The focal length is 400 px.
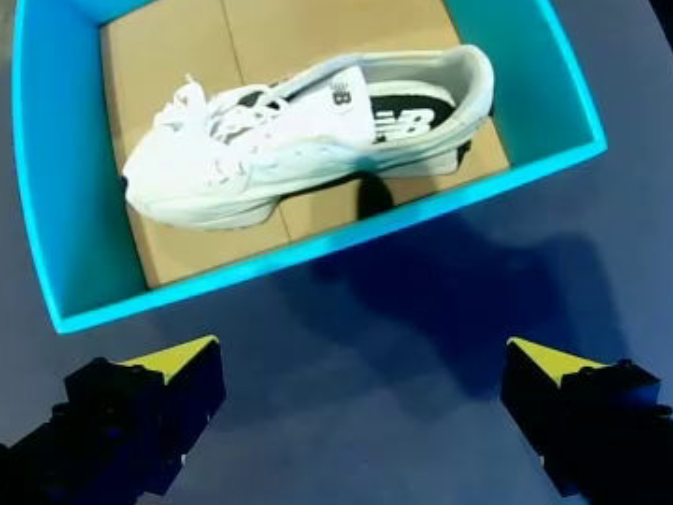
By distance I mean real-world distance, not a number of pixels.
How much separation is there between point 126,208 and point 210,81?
144 millimetres

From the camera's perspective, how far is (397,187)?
33.4cm

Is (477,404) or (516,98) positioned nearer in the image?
(516,98)

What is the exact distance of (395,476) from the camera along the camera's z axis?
1.179 feet

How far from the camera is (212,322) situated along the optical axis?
34.7 centimetres

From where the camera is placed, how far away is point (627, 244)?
1.121 feet

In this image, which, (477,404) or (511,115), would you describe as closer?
(511,115)

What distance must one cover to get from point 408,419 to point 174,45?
427 mm

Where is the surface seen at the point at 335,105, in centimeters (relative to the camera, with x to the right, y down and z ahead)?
(-0.1, -9.0, 23.0)

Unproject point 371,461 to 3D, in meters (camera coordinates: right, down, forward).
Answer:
(0.031, 0.212, 0.358)

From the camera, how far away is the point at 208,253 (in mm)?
339

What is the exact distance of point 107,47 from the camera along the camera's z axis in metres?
0.321

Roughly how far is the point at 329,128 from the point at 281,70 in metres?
0.145

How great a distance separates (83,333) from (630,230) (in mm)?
596

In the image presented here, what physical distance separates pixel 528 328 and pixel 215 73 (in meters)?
0.384

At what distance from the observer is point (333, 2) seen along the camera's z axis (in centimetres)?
32.0

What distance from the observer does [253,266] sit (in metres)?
0.202

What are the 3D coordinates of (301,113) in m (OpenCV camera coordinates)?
(-0.022, -0.086, 0.234)

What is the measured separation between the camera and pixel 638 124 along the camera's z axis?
1.090 ft

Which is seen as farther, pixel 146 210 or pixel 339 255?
pixel 339 255

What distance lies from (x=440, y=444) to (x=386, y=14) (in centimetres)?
42.6
